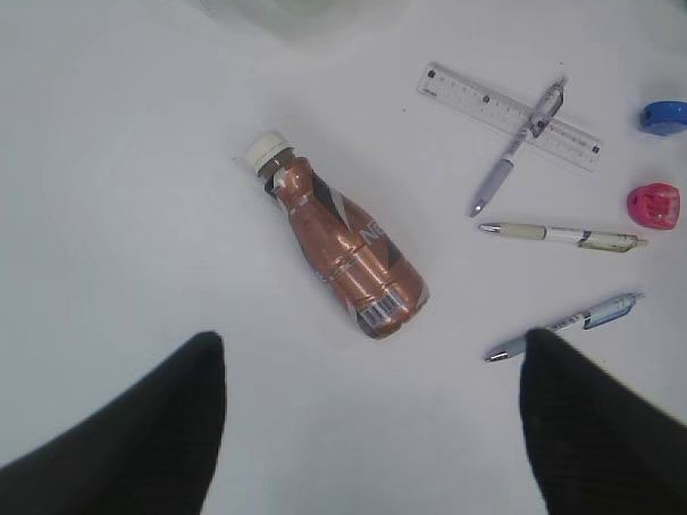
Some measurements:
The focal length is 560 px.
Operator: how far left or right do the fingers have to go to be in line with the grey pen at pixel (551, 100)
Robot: Maybe 0.153 meters right.
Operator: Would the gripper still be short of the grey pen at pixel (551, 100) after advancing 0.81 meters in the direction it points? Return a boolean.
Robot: False
